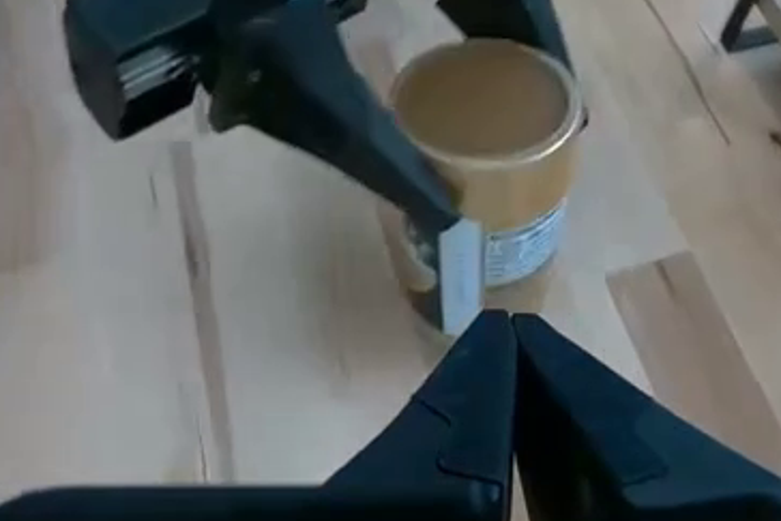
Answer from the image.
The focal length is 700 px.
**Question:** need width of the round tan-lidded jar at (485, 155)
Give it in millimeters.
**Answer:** 47 millimeters.

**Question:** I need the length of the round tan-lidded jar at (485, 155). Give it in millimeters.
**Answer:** 71 millimeters.

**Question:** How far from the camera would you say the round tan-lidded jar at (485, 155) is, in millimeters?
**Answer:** 199 millimeters.

